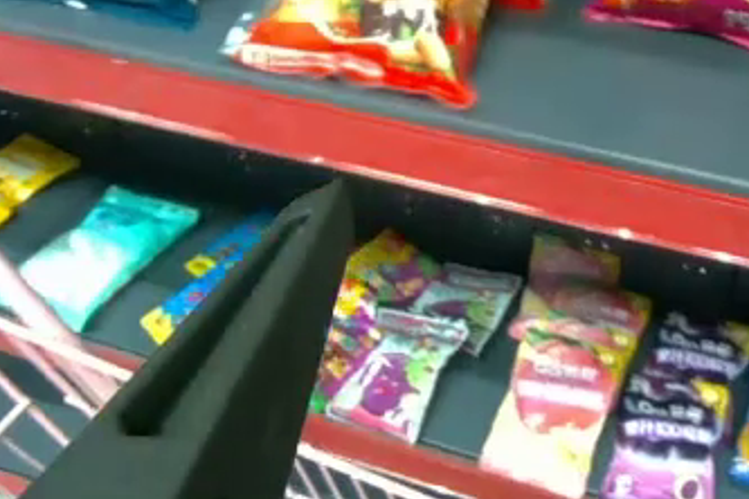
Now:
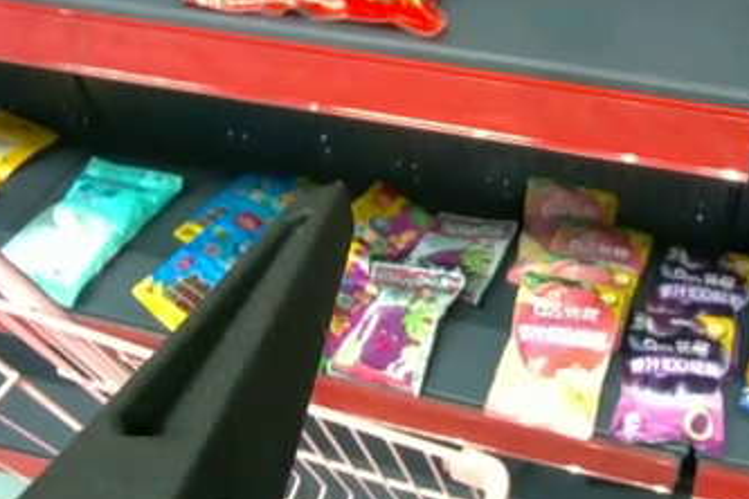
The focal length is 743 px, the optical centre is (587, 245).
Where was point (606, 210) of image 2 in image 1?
[609, 271]
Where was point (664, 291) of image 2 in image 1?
[662, 355]
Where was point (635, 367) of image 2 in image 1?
[629, 429]
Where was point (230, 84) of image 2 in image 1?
[267, 140]
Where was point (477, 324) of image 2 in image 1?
[477, 377]
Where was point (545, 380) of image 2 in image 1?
[540, 437]
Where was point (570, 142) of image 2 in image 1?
[586, 219]
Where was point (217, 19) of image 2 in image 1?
[259, 78]
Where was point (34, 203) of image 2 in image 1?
[52, 227]
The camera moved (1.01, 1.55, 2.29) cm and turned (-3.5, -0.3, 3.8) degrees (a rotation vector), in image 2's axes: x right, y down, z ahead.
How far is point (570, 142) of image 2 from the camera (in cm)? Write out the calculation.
Match in image 1: (586, 219)
Lens distortion: small
Without the rotation = (586, 219) rotated by (3.5, 0.3, -3.8) degrees = (587, 173)
Parallax in y = 173 − 142 = 31 px
Pixels from centre = 173 − 245 = -72 px
Depth = (focal length × move down − pixels from centre × move ahead) / parallax = (743 × 1.55 − (-72) × 2.29) / 31 = (1151.65 − (-164.88)) / 31 = 1316.53 / 31 = 42.5 cm
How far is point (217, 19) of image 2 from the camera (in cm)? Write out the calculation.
Match in image 1: (259, 78)
Lens distortion: small
Without the rotation = (259, 78) rotated by (3.5, 0.3, -3.8) degrees = (247, 53)
Parallax in y = 53 − 19 = 34 px
Pixels from centre = 53 − 245 = -192 px
Depth = (focal length × move down − pixels from centre × move ahead) / parallax = (743 × 1.55 − (-192) × 2.29) / 34 = (1151.65 − (-439.68)) / 34 = 1591.33 / 34 = 46.8 cm
